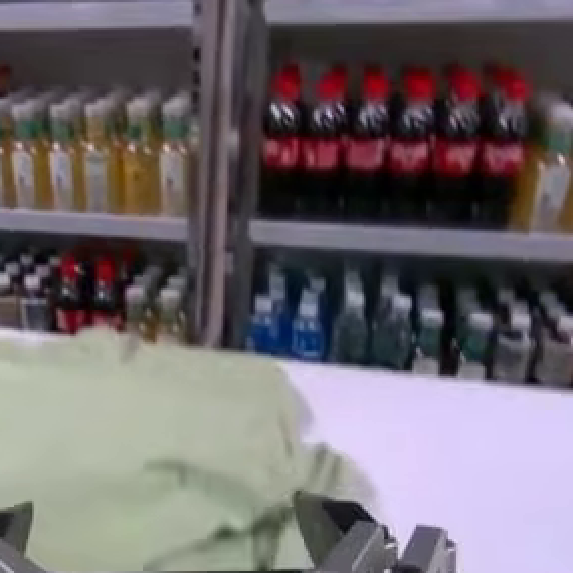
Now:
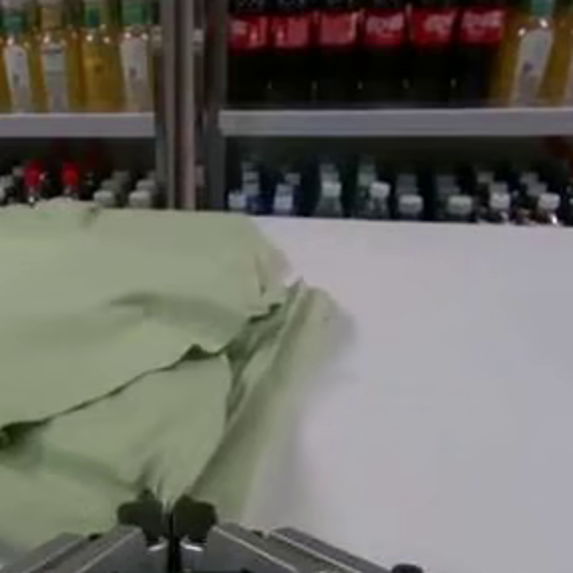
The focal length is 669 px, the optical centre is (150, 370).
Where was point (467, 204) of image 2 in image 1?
[488, 321]
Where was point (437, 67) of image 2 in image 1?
[459, 193]
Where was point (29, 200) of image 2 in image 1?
[64, 294]
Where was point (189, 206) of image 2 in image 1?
[218, 313]
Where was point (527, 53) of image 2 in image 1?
[546, 185]
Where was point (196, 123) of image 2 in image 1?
[226, 229]
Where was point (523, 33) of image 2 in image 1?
[542, 167]
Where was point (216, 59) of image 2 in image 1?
[249, 171]
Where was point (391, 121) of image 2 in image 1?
[414, 240]
